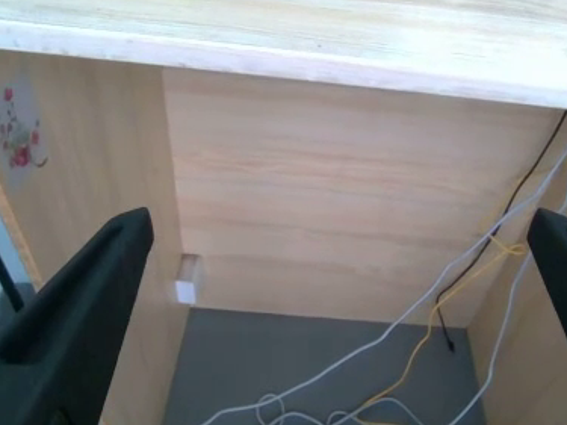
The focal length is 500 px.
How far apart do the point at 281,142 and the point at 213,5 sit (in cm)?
60.0

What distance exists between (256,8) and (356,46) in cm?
8.4

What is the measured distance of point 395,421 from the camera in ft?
3.767

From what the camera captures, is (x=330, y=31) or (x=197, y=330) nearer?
(x=330, y=31)

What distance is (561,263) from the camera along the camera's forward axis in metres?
0.117

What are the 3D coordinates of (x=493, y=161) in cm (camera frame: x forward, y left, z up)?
(97.2, -40.0, 9.6)

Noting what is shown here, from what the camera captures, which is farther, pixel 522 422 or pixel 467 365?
pixel 467 365

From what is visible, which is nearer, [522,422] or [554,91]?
[554,91]

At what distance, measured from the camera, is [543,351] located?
959 mm

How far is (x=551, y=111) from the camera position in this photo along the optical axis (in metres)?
0.893

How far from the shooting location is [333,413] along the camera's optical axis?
1153 mm

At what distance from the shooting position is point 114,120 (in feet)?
2.280

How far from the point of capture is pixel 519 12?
41.7 cm

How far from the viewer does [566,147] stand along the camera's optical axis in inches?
36.53

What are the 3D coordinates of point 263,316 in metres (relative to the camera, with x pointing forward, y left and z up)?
(1.317, 0.051, -0.271)

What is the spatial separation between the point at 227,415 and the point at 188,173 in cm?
54.5

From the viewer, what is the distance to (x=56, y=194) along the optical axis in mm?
558

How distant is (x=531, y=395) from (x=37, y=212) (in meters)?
0.944

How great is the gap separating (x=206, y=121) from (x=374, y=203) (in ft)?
1.225

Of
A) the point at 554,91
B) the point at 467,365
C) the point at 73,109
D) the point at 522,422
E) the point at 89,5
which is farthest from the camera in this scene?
the point at 467,365

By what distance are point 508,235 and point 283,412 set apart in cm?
63.7

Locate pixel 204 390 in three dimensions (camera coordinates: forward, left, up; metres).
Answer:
(1.173, 0.181, -0.413)

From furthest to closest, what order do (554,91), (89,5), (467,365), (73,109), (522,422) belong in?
(467,365)
(522,422)
(73,109)
(89,5)
(554,91)
